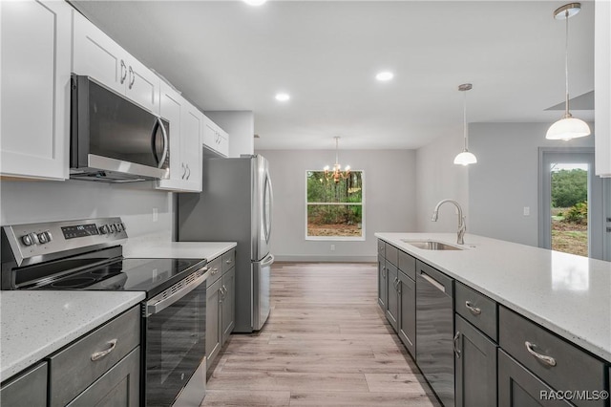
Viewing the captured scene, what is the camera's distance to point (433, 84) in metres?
3.09

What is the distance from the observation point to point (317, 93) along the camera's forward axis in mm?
3328

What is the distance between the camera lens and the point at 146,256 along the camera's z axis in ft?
7.34

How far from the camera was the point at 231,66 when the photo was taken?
8.77ft

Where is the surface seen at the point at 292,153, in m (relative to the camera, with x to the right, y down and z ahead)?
(-0.28, -1.09, 6.84)

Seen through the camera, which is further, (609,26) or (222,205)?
(222,205)

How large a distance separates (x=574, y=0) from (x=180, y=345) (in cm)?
294

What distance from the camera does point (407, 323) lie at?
8.41 ft

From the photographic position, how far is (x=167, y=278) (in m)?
1.54

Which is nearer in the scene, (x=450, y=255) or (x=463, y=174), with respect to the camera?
(x=450, y=255)

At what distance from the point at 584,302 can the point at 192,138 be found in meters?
2.72

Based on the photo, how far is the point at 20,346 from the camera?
81 cm

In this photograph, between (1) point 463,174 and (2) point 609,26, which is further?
(1) point 463,174

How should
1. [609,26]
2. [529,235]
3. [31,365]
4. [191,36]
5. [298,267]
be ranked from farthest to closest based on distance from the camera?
[298,267] → [529,235] → [191,36] → [609,26] → [31,365]

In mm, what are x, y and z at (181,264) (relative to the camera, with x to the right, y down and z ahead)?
(-754, 369, 1913)

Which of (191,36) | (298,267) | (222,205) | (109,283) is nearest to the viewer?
(109,283)

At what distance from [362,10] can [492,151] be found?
3584 mm

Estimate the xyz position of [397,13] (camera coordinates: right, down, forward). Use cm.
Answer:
(57, -117, 193)

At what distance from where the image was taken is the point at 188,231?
3102 mm

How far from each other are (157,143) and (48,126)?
71 cm

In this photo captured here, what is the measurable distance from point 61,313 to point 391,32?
235cm

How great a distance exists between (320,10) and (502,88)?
90.9 inches

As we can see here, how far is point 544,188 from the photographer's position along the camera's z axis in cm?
458
